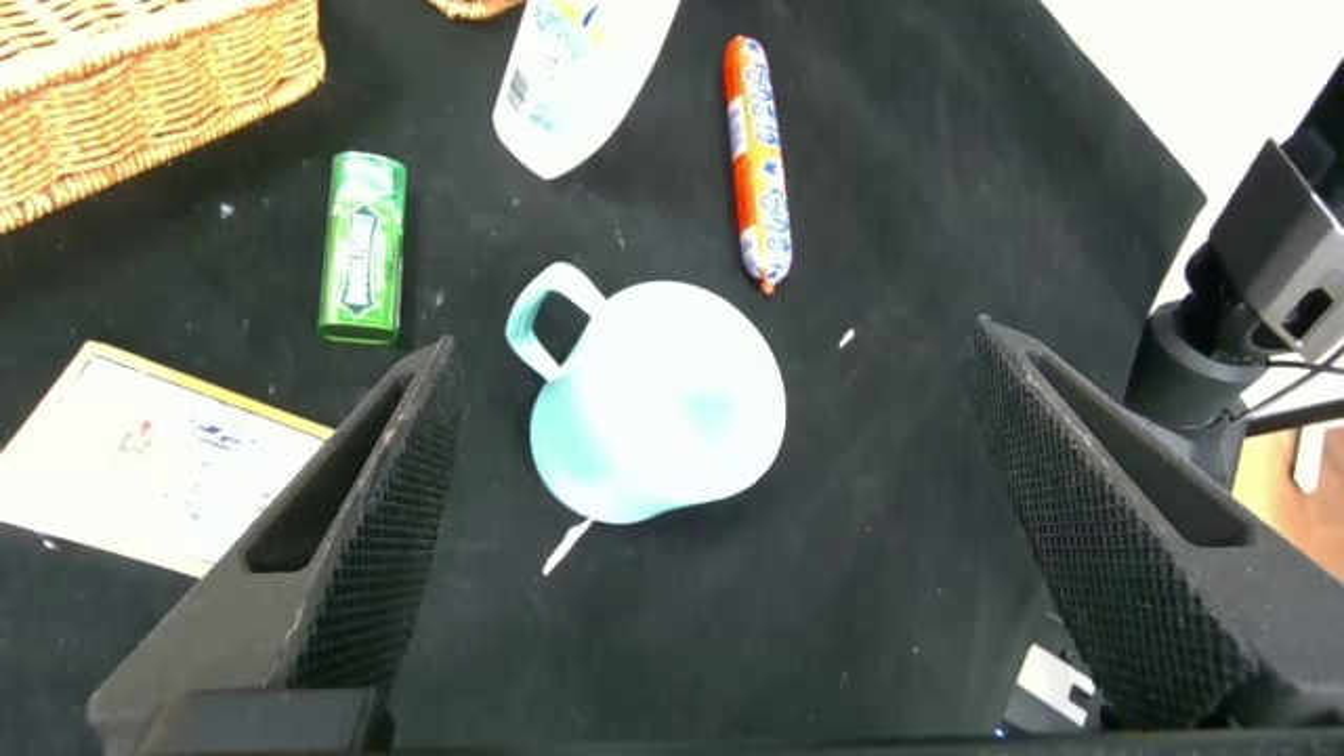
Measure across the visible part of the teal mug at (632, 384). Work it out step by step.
True size: about 9.9 cm
Edge pixels: (534, 406), (772, 354)
Size in the image = sqrt((772 - 534)^2 + (406 - 354)^2) = 244 px
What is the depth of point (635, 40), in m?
0.27
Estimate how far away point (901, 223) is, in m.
0.45
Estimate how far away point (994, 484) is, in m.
0.41
